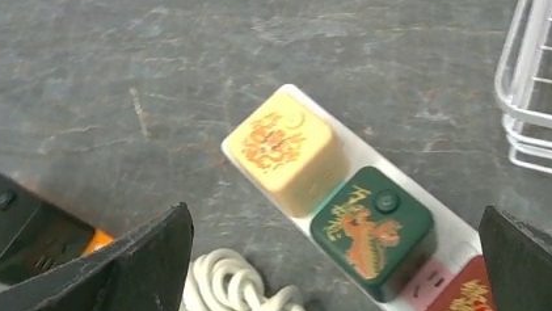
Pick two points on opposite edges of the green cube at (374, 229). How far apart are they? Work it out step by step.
Actual span: about 5.6 cm
Endpoints: (342, 267), (408, 192)
Span in the image = sqrt((408 - 342)^2 + (267 - 192)^2) = 100 px
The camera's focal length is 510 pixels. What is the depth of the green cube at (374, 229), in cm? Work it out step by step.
Distance from the camera = focal length * actual span / span in the image = 510 * 5.6 / 100 = 28.6 cm
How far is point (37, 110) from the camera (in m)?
0.503
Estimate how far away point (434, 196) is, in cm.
38.4
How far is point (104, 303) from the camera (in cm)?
9.6
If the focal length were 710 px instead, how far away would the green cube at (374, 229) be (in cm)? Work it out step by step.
Distance from the camera = focal length * actual span / span in the image = 710 * 5.6 / 100 = 39.8 cm
